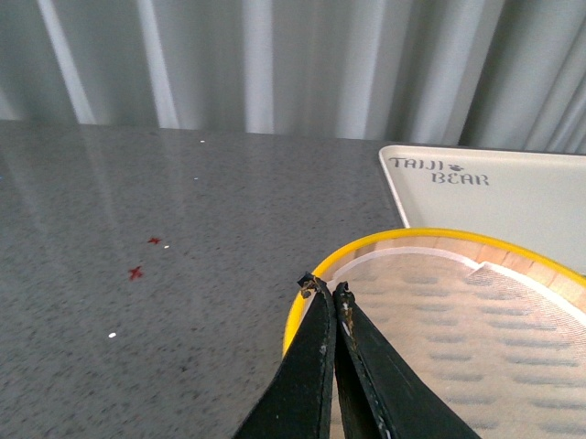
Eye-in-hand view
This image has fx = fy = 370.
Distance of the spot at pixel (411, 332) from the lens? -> Estimated at 25.0 centimeters.
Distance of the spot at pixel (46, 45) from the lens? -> Estimated at 55.8 centimeters.
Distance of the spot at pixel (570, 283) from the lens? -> Estimated at 25.3 centimeters.
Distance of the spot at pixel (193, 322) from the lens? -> Estimated at 28.6 centimeters.
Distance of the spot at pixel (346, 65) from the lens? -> Estimated at 54.7 centimeters.
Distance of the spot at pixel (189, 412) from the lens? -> Estimated at 22.7 centimeters.
